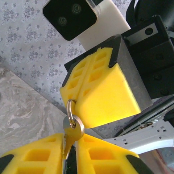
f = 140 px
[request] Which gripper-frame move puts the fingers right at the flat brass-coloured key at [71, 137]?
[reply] 0 cm to the right / 1 cm up / 1 cm back
